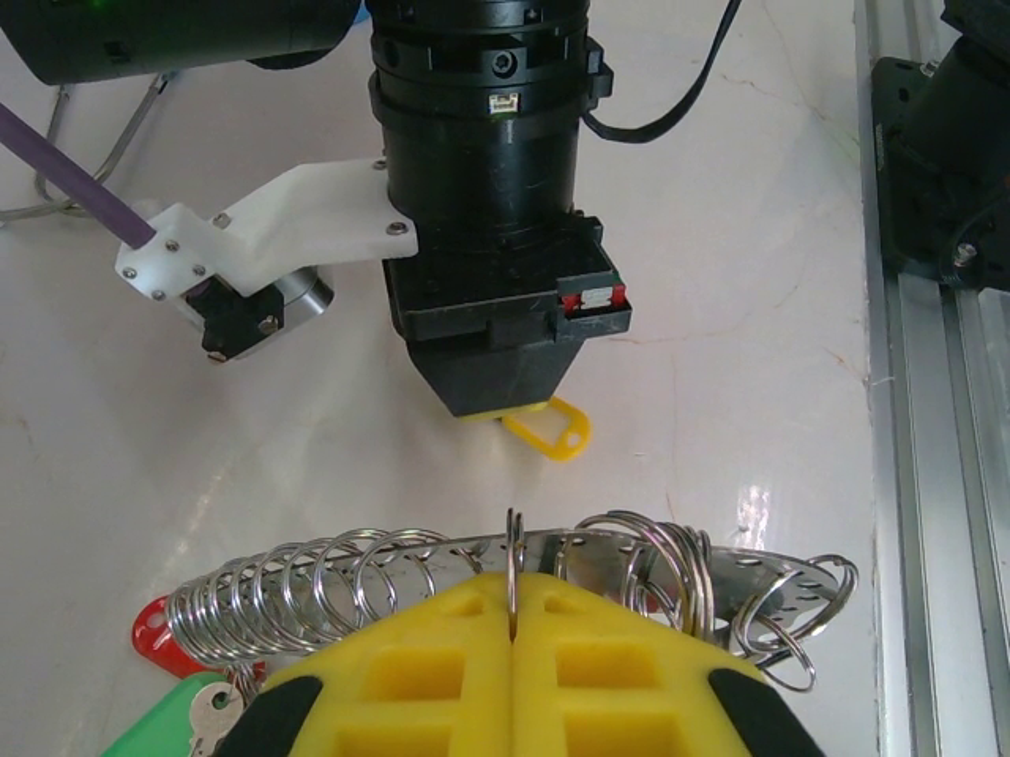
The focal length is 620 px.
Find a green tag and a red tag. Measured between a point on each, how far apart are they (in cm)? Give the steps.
Green tag: at (166, 730), depth: about 19.3 cm
Red tag: at (150, 633), depth: about 20.7 cm
Offset across the image: about 2.8 cm
Depth offset = 20.7 - 19.3 = 1.4 cm
Straight-line distance = sqrt(offset across the image^2 + depth offset^2) = sqrt(2.8^2 + 1.4^2) = 3.1 cm
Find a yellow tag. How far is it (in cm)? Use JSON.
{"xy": [551, 431], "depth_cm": 26.4}
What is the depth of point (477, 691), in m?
0.06
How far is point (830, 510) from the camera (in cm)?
25.5
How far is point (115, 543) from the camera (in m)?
0.23
